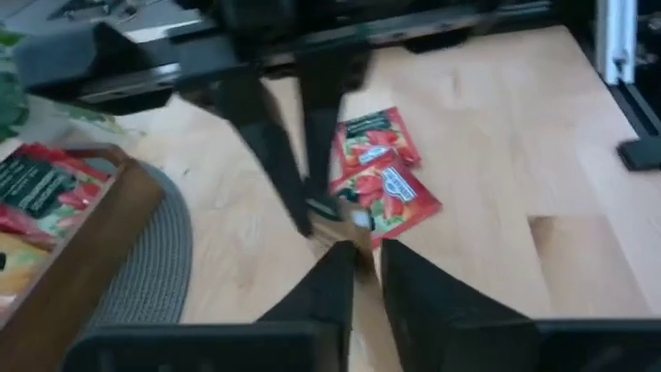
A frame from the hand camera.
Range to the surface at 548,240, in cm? 21.5
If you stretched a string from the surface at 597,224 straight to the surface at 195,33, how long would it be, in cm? 25.5
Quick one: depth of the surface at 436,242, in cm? 23.1
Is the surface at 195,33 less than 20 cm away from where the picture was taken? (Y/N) Y
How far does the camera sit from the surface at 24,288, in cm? 21.6
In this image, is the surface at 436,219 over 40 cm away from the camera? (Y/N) N
